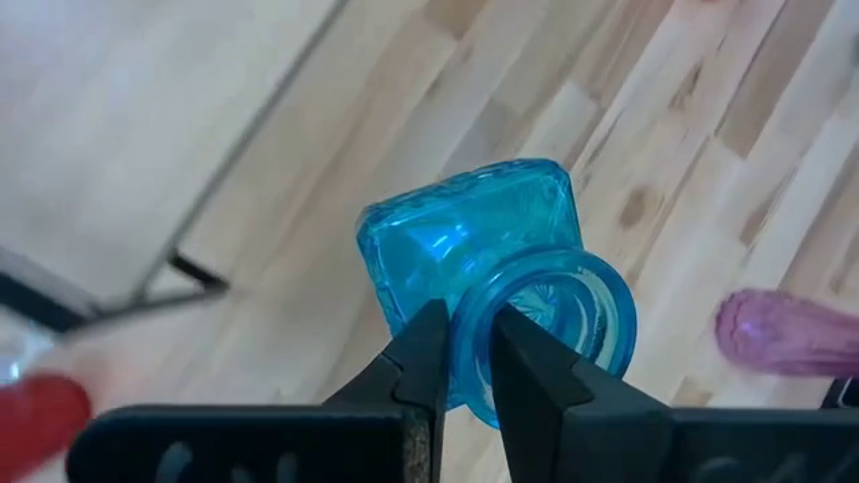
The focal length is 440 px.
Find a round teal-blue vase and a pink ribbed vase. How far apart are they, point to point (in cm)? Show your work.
Round teal-blue vase: at (470, 242), depth ≈ 11.7 cm
Pink ribbed vase: at (783, 336), depth ≈ 34.9 cm
Offset across the image ≈ 28.5 cm
Depth offset = 34.9 - 11.7 = 23.2 cm
Distance = √(offset across the image² + depth offset²) = √(28.5² + 23.2²) = 36.7 cm
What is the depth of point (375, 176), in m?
0.329
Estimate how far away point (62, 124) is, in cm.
16.1
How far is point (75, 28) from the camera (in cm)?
16.3
